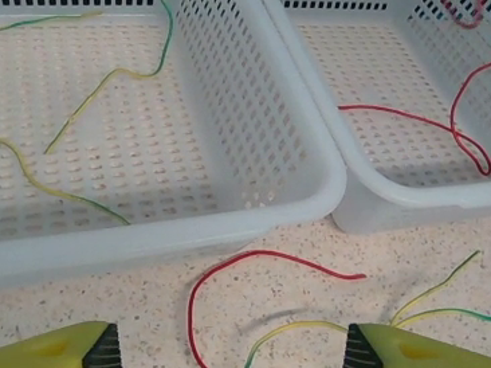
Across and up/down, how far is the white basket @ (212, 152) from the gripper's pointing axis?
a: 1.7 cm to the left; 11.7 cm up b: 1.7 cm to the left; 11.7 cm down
b
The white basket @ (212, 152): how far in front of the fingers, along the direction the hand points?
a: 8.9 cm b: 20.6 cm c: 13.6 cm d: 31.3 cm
d
